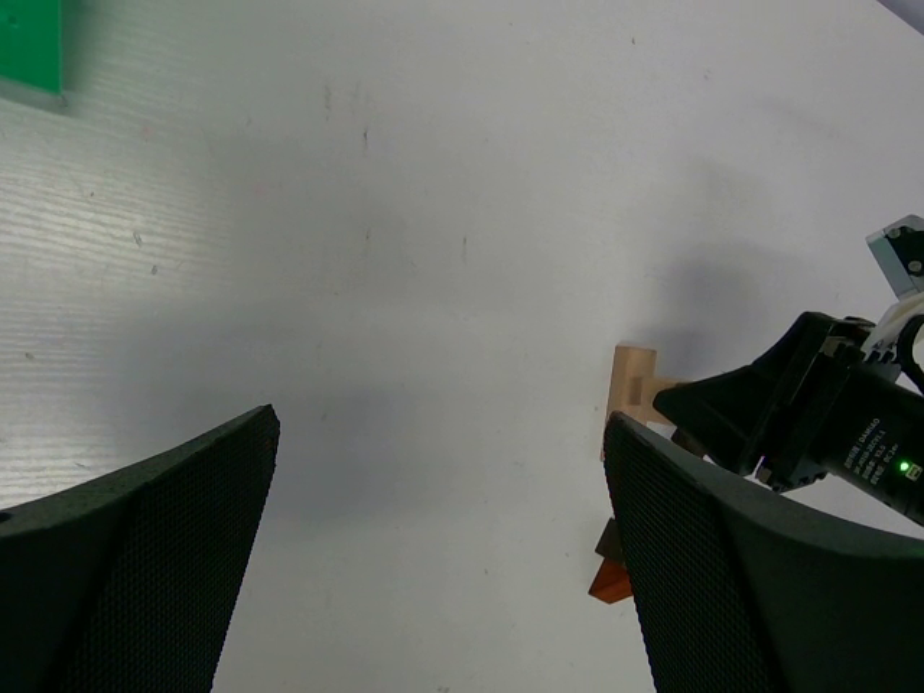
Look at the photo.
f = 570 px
sideways offset the tan blocks at pixel (631, 391) vs gripper -> Approximately 13.2 centimetres to the right.
tcp to the tan blocks at pixel (631, 391) along the approach axis, how far -> It's 16.4 centimetres.
